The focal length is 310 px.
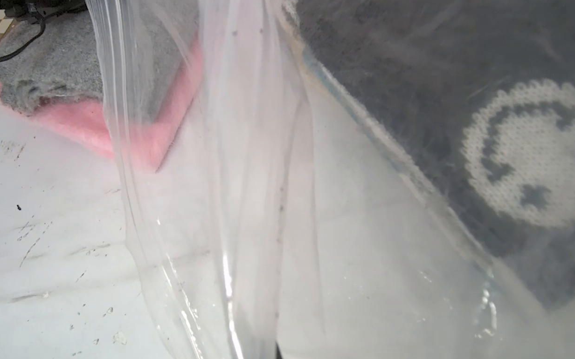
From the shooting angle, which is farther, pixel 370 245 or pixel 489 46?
pixel 370 245

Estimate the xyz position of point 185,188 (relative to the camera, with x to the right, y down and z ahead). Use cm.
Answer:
(-9.4, 0.7, 27.6)

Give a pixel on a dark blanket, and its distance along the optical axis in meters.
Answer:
(497,58), 0.164 meters

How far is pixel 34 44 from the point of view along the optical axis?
279 millimetres

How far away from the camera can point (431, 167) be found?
0.548ft

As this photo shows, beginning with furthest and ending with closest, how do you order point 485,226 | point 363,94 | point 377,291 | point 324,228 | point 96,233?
1. point 96,233
2. point 324,228
3. point 377,291
4. point 363,94
5. point 485,226

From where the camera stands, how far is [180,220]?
266 mm

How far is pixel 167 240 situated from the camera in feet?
0.857

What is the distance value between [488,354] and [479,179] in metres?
0.105

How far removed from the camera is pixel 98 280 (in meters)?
0.262

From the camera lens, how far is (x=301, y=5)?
22.5cm

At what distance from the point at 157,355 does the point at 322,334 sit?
0.126 metres

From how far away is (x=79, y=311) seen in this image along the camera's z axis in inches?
9.99

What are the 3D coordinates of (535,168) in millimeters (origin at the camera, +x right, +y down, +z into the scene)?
(109, -4, 151)

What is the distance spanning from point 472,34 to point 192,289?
238mm

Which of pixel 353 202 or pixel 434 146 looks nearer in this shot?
pixel 434 146

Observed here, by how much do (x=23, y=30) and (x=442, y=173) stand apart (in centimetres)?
38.6

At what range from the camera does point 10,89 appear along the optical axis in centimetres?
29.0
